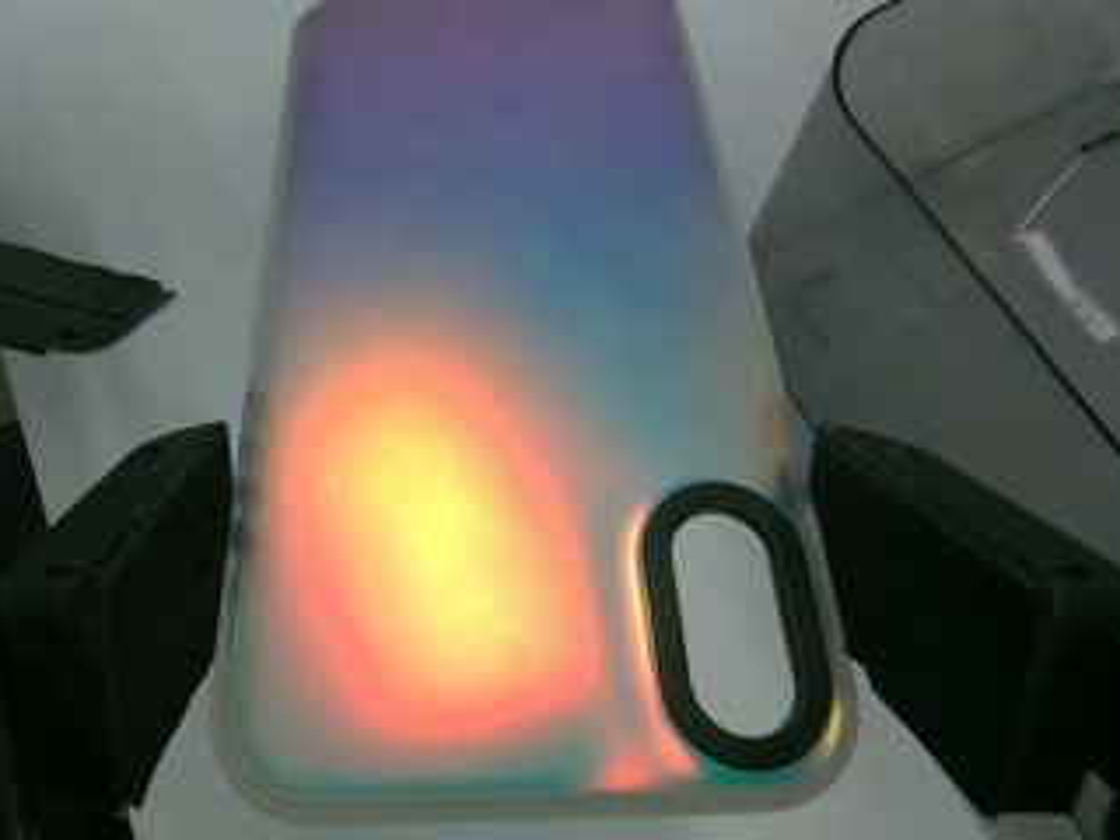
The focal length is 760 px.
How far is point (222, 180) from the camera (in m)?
0.280
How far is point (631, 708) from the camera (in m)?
0.073
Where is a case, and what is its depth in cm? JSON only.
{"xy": [498, 334], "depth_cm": 9.5}
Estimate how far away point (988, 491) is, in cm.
7.5
